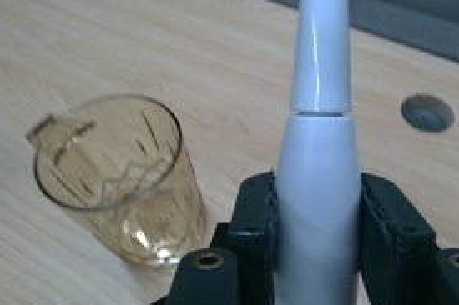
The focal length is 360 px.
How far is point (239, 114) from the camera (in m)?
0.34
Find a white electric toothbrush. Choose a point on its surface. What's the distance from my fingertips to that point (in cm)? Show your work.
Where the fingertips would meet: at (311, 201), depth: about 11.2 cm
White electric toothbrush: at (319, 167), depth: about 8.8 cm
Ahead = object depth - fingertip depth = 8.8 - 11.2 = -2.4 cm
Right of the fingertips: about 0.0 cm
Down from the fingertips: about -1.0 cm
Total distance = sqrt(ahead^2 + right^2 + down^2) = sqrt((-2.4)^2 + 0.0^2 + (-1.0)^2) = 2.6 cm
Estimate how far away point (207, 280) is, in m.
0.06
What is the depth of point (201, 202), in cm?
25.9
